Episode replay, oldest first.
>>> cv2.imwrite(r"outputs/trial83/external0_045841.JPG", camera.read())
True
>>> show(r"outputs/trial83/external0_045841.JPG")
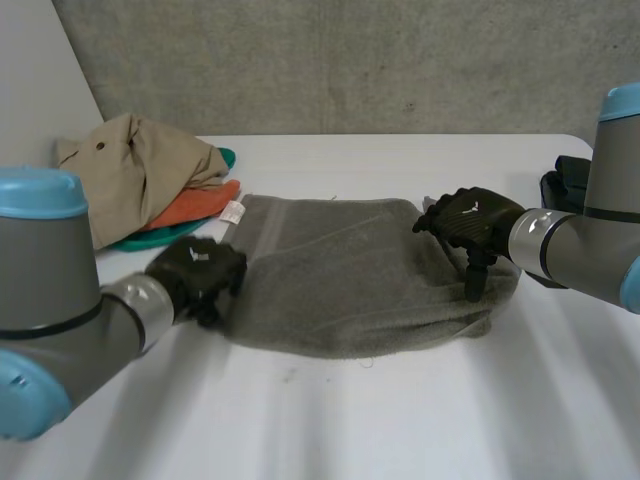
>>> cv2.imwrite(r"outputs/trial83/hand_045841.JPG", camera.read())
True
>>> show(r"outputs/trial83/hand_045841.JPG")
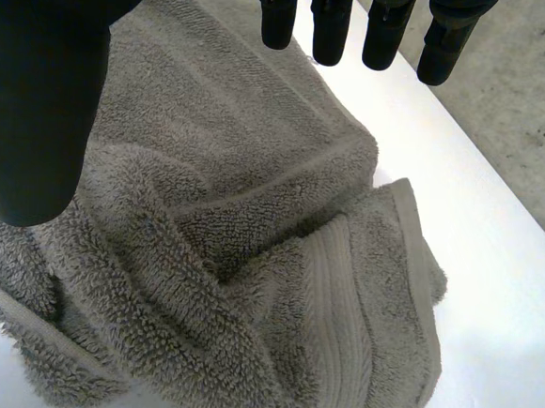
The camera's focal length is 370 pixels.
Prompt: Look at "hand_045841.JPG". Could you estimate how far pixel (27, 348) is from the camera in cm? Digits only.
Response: 15.2

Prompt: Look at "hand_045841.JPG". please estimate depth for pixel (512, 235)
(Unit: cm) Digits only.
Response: 46.5

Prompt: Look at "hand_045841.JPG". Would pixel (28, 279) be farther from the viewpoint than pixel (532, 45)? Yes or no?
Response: no

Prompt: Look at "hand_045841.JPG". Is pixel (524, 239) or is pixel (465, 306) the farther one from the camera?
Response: pixel (524, 239)

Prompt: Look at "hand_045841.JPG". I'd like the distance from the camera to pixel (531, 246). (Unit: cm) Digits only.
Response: 47.7

